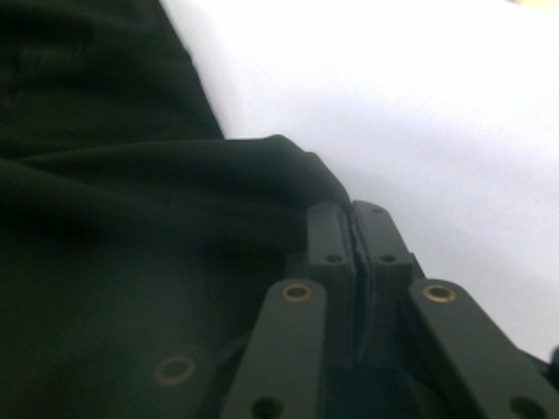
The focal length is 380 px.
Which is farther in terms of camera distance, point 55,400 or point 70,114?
point 70,114

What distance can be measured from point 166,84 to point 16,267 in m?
0.103

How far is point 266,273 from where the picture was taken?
130 millimetres

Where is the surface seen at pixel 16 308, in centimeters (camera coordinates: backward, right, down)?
(-13.0, -8.5, 3.2)

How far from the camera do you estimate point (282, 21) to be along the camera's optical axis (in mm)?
220

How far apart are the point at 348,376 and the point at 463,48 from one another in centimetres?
18.8

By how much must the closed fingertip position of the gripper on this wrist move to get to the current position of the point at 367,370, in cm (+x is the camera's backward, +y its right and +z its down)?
(2.6, 0.2, 3.1)

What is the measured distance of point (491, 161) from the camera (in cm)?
16.1

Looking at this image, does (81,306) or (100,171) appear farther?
(100,171)

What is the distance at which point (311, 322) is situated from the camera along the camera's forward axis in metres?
0.063

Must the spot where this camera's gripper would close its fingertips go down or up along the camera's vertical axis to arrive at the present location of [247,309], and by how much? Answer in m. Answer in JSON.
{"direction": "down", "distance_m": 0.024}

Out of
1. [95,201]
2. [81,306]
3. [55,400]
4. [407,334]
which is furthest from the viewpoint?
[95,201]

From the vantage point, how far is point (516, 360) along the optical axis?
0.051 meters

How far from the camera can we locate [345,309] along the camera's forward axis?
0.080 m

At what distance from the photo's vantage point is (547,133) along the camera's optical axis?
0.542 ft

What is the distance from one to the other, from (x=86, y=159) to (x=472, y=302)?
0.531 ft

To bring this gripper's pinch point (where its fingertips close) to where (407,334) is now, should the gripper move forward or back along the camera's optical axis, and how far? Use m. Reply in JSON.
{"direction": "back", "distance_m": 0.039}

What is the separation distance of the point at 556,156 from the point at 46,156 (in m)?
0.227

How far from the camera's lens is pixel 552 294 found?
130 mm

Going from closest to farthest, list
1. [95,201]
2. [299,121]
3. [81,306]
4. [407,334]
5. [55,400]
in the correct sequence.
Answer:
[407,334] < [55,400] < [81,306] < [95,201] < [299,121]

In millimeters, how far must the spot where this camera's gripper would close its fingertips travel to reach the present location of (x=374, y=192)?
54

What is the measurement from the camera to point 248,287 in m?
0.126

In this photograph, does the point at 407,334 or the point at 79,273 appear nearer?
the point at 407,334

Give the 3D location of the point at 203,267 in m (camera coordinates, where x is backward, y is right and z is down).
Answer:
(-0.133, -0.026, 0.020)

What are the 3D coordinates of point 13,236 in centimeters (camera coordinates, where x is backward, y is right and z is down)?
(-15.5, -10.2, 1.0)

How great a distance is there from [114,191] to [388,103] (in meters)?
0.131

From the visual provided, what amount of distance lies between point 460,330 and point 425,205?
0.337 ft
